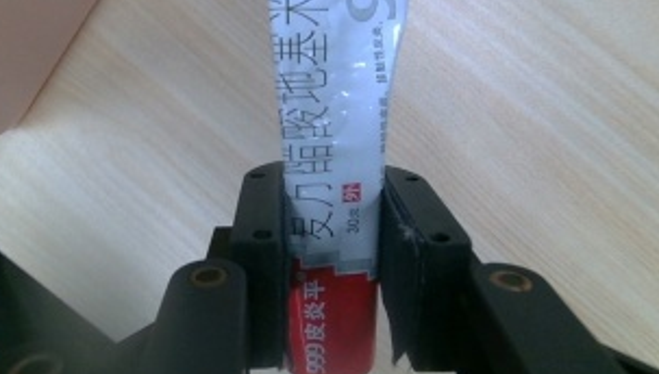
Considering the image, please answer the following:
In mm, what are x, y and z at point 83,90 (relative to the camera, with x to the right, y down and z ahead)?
(-100, -39, 182)

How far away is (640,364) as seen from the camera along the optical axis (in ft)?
0.221

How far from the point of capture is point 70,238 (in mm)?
199

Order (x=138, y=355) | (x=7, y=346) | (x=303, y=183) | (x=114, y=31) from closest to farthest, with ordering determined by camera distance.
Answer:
(x=138, y=355) < (x=303, y=183) < (x=114, y=31) < (x=7, y=346)

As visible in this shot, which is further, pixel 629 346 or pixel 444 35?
pixel 629 346

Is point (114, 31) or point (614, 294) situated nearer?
point (114, 31)

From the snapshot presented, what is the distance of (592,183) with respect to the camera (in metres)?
0.192

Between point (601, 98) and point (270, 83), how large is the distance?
0.405ft

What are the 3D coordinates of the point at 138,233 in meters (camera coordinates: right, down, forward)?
(-0.083, 0.020, 0.198)

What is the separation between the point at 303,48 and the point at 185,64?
0.376ft

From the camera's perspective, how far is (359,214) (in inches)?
3.66

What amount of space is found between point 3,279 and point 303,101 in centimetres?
26.6

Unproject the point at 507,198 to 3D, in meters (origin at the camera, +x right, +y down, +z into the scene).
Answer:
(0.070, 0.005, 0.194)

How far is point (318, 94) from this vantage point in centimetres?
8.3

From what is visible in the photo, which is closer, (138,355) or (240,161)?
(138,355)

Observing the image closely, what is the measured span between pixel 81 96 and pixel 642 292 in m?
0.242

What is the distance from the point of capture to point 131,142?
0.188 m

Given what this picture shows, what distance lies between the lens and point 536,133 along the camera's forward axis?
18.7 centimetres

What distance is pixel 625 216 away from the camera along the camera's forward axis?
0.642 ft

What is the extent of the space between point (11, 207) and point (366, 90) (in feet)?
0.609

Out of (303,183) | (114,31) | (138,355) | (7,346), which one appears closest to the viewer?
(138,355)

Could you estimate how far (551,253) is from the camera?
0.656ft

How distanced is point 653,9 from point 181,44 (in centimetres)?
17.1
